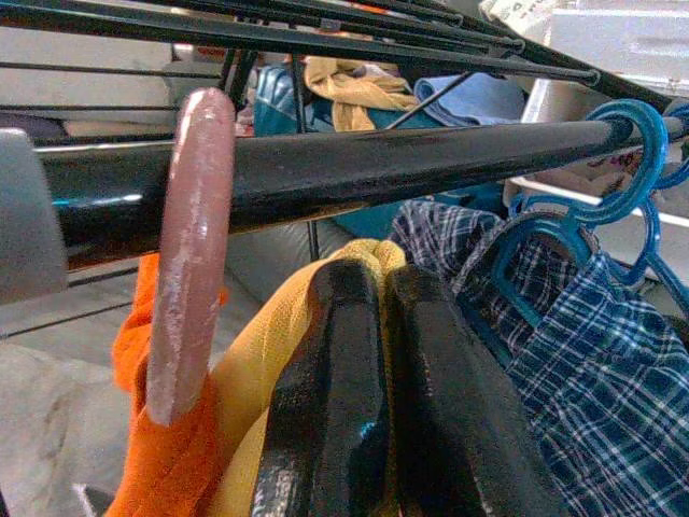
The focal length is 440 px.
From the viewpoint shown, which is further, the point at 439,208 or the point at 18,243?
the point at 439,208

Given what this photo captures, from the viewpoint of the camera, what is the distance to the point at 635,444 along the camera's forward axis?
22.9cm

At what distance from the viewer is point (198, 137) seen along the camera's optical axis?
7.1 centimetres

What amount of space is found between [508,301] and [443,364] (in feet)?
0.806

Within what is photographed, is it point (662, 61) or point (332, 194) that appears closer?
point (332, 194)

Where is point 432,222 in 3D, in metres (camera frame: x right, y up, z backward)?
(0.066, 0.028, -0.340)

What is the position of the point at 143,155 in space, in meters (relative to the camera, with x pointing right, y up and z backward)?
(-0.034, 0.017, -0.073)

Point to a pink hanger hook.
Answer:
(188, 238)

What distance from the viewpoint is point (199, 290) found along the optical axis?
6.8cm

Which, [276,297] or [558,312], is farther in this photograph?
[558,312]

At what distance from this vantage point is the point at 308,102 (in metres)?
0.876

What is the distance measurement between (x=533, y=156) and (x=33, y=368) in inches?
47.43

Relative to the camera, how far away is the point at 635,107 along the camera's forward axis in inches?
8.57

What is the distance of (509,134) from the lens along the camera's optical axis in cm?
15.3

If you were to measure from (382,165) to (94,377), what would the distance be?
1141 mm

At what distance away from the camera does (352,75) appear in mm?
877

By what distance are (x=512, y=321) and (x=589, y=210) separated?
86 millimetres

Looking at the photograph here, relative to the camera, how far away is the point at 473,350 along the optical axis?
0.217 feet
